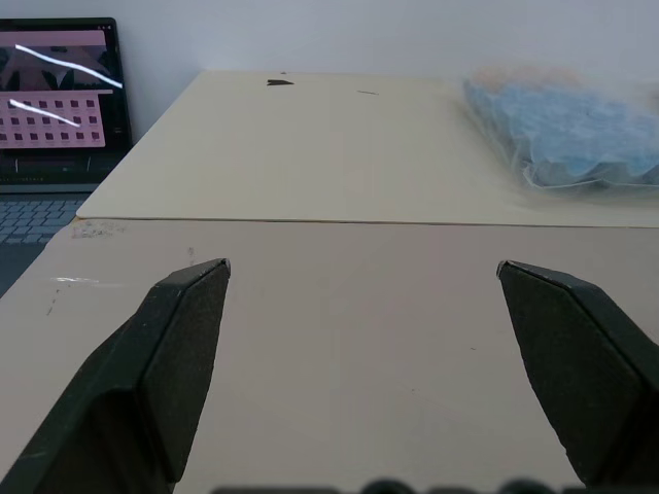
| the spot at pixel (538, 250) distance to camera | 28.0 centimeters |
| camera range to the spot at pixel (98, 50) | 58.4 centimeters |
| the spot at pixel (566, 381) depth | 7.5 centimeters |
| the spot at pixel (265, 221) or the spot at pixel (595, 380) farther away | the spot at pixel (265, 221) |
| the spot at pixel (252, 235) depth value | 28.9 centimeters |
| the spot at pixel (595, 380) ↔ the spot at pixel (566, 381) distance | 0.8 centimeters |
